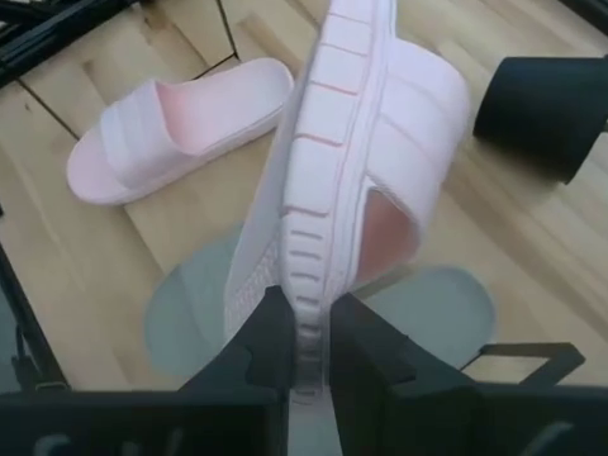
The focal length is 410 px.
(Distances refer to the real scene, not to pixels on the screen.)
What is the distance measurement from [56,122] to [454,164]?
0.494 m

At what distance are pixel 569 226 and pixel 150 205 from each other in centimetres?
43.5

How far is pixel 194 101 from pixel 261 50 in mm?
159

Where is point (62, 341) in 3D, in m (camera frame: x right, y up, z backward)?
(-0.262, -0.123, -0.425)

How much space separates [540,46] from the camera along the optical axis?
51.1 cm

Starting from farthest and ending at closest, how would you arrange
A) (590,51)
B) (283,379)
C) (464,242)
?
(590,51) > (464,242) > (283,379)

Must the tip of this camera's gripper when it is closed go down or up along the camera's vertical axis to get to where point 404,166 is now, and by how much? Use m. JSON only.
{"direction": "up", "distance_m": 0.037}

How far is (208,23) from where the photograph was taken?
0.547 m

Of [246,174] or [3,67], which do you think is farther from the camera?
[3,67]

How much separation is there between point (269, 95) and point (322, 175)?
33.3cm

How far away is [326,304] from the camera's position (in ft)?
0.319

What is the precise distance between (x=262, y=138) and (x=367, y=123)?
0.336 metres

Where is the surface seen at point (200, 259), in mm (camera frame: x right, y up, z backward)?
(-90, -27, -350)

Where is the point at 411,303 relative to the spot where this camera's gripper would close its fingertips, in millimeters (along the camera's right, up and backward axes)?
(87, -43, -242)

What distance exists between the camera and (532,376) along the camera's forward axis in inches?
15.78

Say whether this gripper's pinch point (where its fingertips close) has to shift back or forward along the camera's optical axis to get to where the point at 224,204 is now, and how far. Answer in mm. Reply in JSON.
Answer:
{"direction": "forward", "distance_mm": 308}

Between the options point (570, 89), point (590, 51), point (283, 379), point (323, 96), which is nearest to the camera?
point (283, 379)

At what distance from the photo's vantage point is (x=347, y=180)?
4.25 inches

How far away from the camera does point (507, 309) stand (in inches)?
16.57

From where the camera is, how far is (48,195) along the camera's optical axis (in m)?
0.478

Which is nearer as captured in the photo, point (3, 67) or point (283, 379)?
point (283, 379)

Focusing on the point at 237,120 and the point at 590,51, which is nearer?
the point at 237,120

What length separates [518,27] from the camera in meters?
0.521

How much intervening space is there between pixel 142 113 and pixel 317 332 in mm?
353

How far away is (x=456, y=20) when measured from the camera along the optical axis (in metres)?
0.529

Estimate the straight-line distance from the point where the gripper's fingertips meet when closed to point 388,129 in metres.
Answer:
0.053

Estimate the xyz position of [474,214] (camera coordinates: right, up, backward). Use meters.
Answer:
(0.179, 0.014, -0.451)
